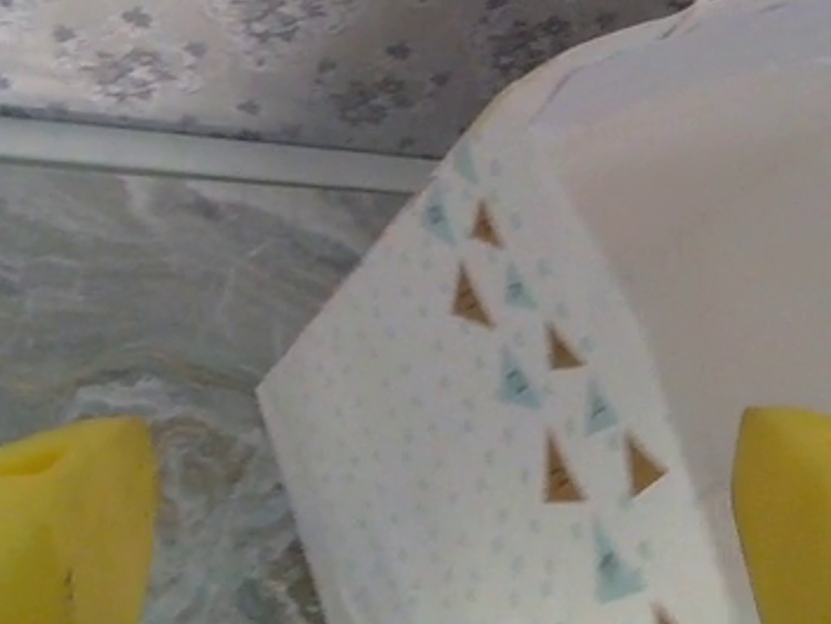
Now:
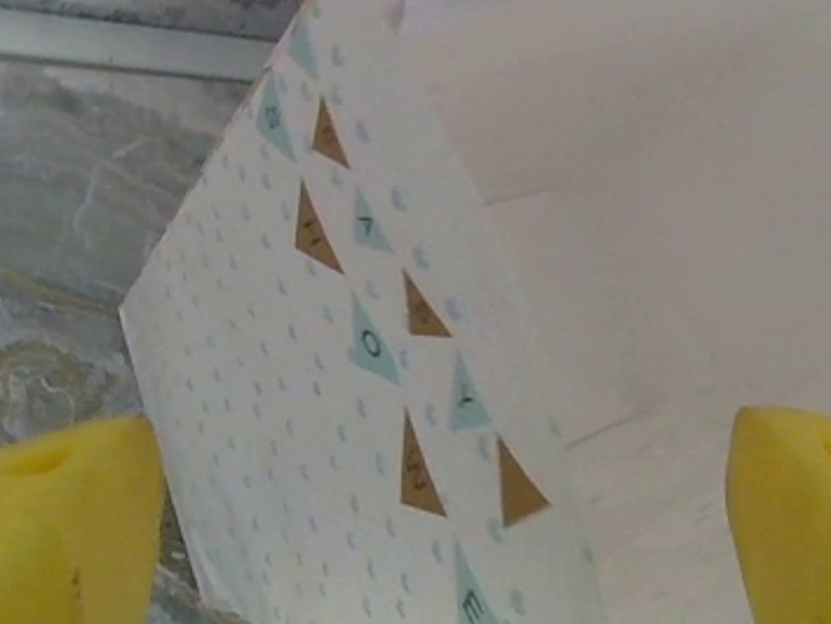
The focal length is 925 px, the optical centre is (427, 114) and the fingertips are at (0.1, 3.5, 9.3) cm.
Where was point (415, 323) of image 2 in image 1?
[556, 360]
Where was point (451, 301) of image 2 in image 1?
[585, 339]
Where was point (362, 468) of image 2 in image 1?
[509, 482]
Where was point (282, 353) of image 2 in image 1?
[434, 401]
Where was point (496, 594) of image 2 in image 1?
[628, 550]
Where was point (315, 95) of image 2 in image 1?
[475, 196]
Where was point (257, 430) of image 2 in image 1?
[406, 472]
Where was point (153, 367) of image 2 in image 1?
[299, 433]
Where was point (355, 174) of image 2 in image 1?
[508, 253]
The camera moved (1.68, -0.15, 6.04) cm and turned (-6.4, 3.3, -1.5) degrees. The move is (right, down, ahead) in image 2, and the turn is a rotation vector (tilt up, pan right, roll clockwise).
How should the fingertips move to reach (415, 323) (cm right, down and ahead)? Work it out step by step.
Match in image 1: (556, 360)
Lens distortion: small
Corrected for the turn = (556, 360) rotated by (6.4, -3.3, 1.5) degrees = (495, 253)
Shift in x = 495 - 415 = 80 px
Pixels from centre = 495 - 427 = 68 px
Depth = (focal length · move right - pixels from centre · move ahead) / shift = (925 · 1.68 - 68 · 6.04) / 80 = (1554 - 410.72) / 80 = 1143.28 / 80 = 14.3 cm
Right of the camera = (x - centre x) · depth / focal length = (415 - 427) · 14.3 / 925 = -0.2 cm
Down from the camera = (y - centre y) · depth / focal length = (323 - 114) · 14.3 / 925 = 3.2 cm
From the fingertips = (right, down, depth) - fingertips = (-0.2, 3.2, 14.3) - (0.1, 3.5, 9.3) = (-0.3, -0.3, 5.0) cm
Between the fingers? no
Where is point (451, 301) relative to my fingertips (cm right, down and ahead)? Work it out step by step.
Match in image 1: (585, 339)
Lens distortion: small
Corrected for the turn = (585, 339) rotated by (6.4, -3.3, 1.5) degrees = (524, 234)
Shift in x = 524 - 451 = 73 px
Pixels from centre = 524 - 427 = 97 px
Depth = (focal length · move right - pixels from centre · move ahead) / shift = (925 · 1.68 - 97 · 6.04) / 73 = (1554 - 585.88) / 73 = 968.12 / 73 = 13.3 cm
Right of the camera = (x - centre x) · depth / focal length = (451 - 427) · 13.3 / 925 = 0.3 cm
Down from the camera = (y - centre y) · depth / focal length = (301 - 114) · 13.3 / 925 = 2.7 cm
From the fingertips = (right, down, depth) - fingertips = (0.3, 2.7, 13.3) - (0.1, 3.5, 9.3) = (0.2, -0.8, 4.0) cm
Between the fingers? no
